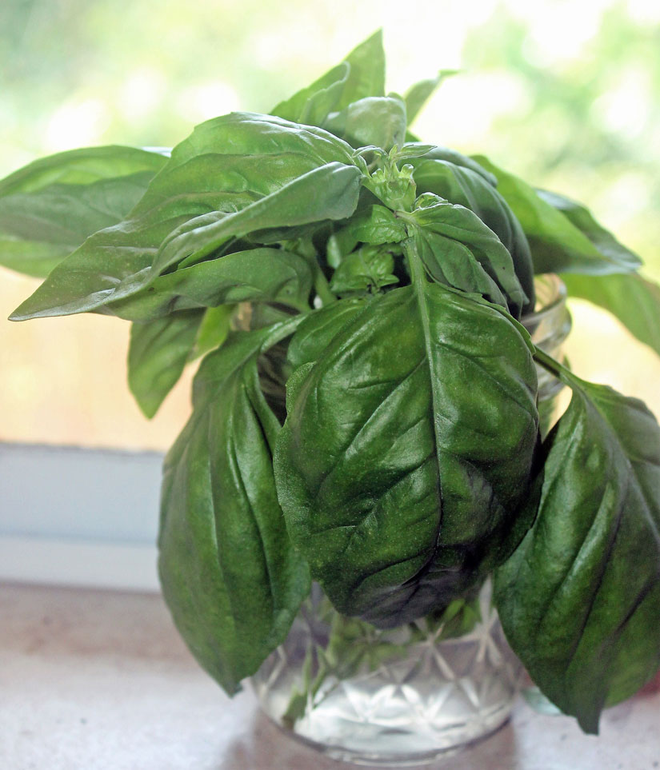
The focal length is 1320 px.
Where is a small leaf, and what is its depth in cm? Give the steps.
Pixel: (160, 357)
Edges: (138, 404), (180, 313)
Span in the image = √((180 - 138)² + (404 - 313)²) = 100 px
Real span ≈ 2.7 cm
Distance from the camera = focal length × real span / span in the image = 1320 × 2.7 / 100 = 35.6 cm
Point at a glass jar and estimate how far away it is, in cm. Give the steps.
Pixel: (413, 659)
Edges: (341, 759), (565, 291)
Span in the image = √((565 - 341)² + (759 - 291)²) = 519 px
Real span ≈ 14.0 cm
Distance from the camera = focal length × real span / span in the image = 1320 × 14.0 / 519 = 35.6 cm
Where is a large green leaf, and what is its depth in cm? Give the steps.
Pixel: (229, 521)
Edges: (226, 342), (232, 691)
Span in the image = √((232 - 226)² + (691 - 342)²) = 349 px
Real span ≈ 8.3 cm
Distance from the camera = focal length × real span / span in the image = 1320 × 8.3 / 349 = 31.4 cm
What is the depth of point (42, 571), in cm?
46.3
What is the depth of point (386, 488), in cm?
27.7
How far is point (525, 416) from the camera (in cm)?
28.0
